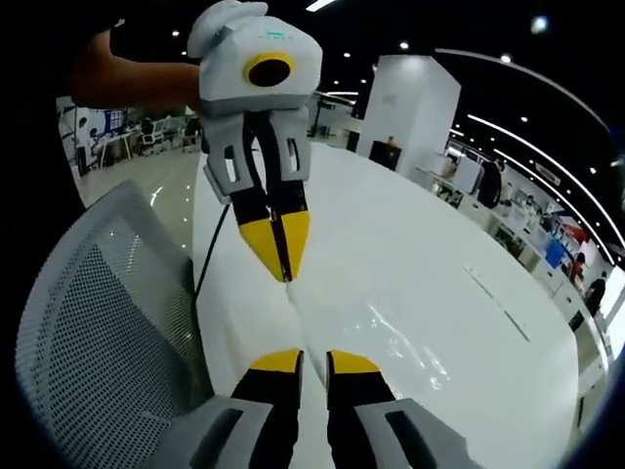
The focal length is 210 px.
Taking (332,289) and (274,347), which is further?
(332,289)

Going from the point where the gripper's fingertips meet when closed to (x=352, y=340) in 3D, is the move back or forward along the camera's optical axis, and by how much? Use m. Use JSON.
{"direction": "forward", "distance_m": 0.112}

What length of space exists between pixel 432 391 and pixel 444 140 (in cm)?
330.3

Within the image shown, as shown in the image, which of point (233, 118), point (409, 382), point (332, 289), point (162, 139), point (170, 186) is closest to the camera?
point (233, 118)

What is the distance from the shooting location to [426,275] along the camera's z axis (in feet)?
1.260

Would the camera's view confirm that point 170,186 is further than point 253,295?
Yes

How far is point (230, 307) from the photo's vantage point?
24.2 cm

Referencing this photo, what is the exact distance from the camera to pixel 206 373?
0.581ft

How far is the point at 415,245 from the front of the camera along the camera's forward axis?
1.561 feet

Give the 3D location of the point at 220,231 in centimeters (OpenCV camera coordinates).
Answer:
(-17.5, -3.5, 36.4)

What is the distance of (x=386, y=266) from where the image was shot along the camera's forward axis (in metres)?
0.381

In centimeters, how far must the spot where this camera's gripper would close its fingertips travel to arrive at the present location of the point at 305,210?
8.6

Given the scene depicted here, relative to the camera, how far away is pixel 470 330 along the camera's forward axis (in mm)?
273

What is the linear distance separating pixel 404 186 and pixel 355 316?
971mm

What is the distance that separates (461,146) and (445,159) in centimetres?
298.1

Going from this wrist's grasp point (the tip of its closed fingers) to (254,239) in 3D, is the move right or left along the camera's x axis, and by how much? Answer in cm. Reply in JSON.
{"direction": "left", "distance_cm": 5.0}

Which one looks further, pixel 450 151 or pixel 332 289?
pixel 450 151

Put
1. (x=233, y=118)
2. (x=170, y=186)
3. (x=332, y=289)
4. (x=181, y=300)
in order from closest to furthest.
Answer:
1. (x=233, y=118)
2. (x=181, y=300)
3. (x=332, y=289)
4. (x=170, y=186)

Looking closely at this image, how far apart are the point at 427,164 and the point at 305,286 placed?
2883 millimetres

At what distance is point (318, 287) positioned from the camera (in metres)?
0.303

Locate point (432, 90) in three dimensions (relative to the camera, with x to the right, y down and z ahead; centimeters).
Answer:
(155.2, -207.6, 174.9)

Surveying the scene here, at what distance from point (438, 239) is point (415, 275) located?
0.255 metres

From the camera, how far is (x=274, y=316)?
247 mm

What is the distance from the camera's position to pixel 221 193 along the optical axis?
0.412 ft

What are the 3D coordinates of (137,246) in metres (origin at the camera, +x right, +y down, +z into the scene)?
(-0.226, -0.004, 0.196)

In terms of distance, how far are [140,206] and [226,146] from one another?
0.197m

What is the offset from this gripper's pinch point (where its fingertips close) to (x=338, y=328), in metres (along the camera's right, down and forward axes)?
(0.021, 0.046, 0.123)
